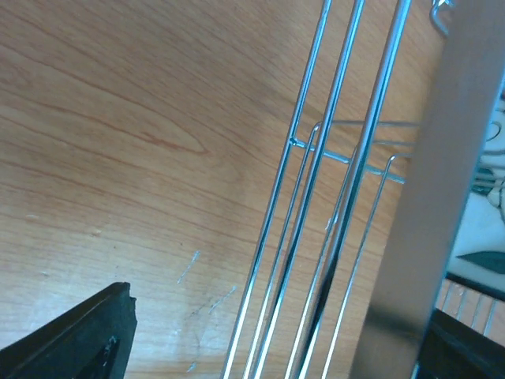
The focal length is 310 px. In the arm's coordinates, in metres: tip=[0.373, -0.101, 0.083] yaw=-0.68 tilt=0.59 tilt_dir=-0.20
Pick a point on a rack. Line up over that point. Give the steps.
Rack: at (472, 305)
Where the gripper would land: (182, 239)
Offset right in the image ≈ 0.306 m
Offset up in the image ≈ -0.127 m
Image right, in the arm's axes = (cos(yaw), sin(yaw)) = (cos(-0.68), sin(-0.68)) = (0.778, -0.629)
Image up, in the arm's axes = (-sin(yaw), cos(yaw)) = (0.629, 0.778)
Move = offset right × image right + offset up × image up = 0.306 × (0.778, -0.629) + (-0.127) × (0.629, 0.778) = (0.158, -0.291) m
New position = tip + move = (0.373, -0.101) + (0.158, -0.291) = (0.531, -0.392) m
Distance to move = √(0.158² + (-0.291)²) = 0.331 m
Already lined up (within 0.02 m)? 0.331 ≥ 0.02, so no
